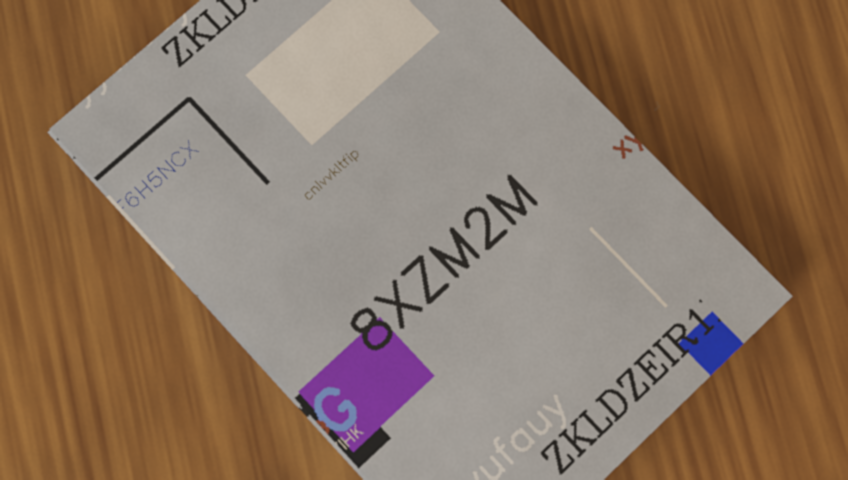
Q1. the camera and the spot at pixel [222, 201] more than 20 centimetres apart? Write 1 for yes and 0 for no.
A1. 1

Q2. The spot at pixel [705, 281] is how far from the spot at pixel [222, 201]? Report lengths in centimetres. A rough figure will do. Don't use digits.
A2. Fourteen centimetres

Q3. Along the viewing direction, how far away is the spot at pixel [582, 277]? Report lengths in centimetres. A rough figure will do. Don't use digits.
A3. Thirty-eight centimetres

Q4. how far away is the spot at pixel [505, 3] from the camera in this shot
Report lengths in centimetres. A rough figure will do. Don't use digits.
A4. Forty-one centimetres

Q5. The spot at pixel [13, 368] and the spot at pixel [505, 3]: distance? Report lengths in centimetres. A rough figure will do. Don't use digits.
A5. Eighteen centimetres

